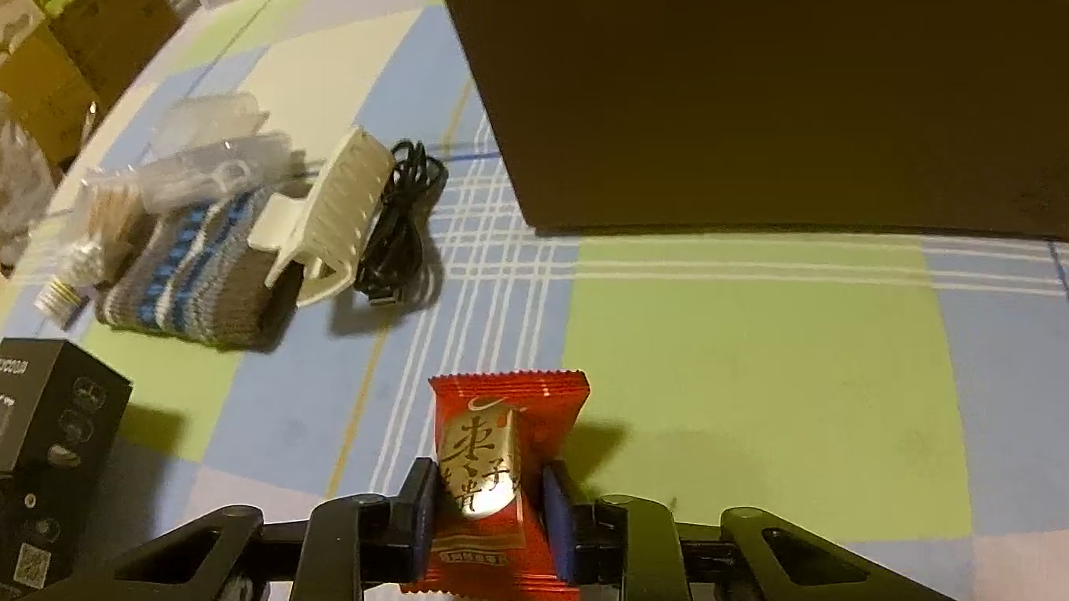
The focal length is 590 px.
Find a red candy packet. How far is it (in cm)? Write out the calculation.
Pixel: (497, 426)
Opposite edges: (489, 600), (501, 374)
Apparent size = √((501 - 489)² + (600 - 374)²) = 226 px
Real size ≈ 5.7 cm
Depth = focal length · real size / apparent size = 590 · 5.7 / 226 = 14.9 cm
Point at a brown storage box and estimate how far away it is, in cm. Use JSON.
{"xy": [706, 19], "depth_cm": 14.2}
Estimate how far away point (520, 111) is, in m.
0.189
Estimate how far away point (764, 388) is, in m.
0.183
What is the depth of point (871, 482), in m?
0.154
